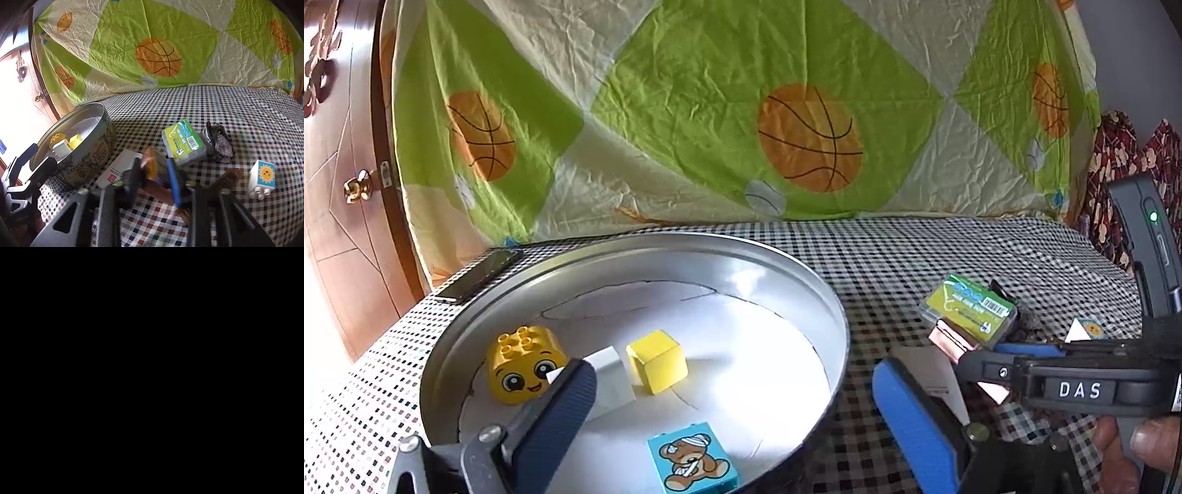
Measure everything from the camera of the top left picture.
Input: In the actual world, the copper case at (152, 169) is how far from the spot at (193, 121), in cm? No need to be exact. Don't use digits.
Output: eighteen centimetres
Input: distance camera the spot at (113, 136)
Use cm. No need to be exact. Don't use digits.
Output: twenty-four centimetres
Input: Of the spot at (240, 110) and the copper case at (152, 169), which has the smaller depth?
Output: the copper case at (152, 169)
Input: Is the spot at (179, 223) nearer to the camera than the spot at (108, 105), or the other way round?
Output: the spot at (179, 223)
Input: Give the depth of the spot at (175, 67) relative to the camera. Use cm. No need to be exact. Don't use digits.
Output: thirty-six centimetres
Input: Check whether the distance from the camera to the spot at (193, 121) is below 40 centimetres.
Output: yes
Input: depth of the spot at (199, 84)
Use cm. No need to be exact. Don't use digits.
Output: thirty-nine centimetres
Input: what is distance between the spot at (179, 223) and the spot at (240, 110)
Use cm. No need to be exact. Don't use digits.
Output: twenty-nine centimetres
